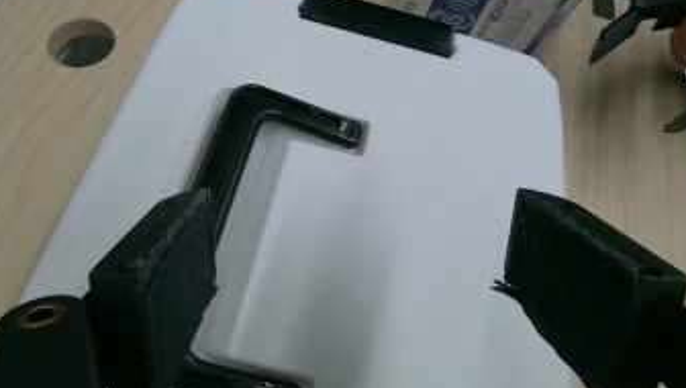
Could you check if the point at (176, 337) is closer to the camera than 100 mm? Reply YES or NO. YES.
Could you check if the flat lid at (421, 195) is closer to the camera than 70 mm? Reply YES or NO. NO.
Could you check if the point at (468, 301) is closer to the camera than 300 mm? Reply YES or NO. YES.
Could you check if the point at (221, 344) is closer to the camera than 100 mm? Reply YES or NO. NO.
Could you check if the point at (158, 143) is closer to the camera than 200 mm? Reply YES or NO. YES.
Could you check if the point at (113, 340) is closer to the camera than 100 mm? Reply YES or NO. YES.
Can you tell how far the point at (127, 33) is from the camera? 348 mm.
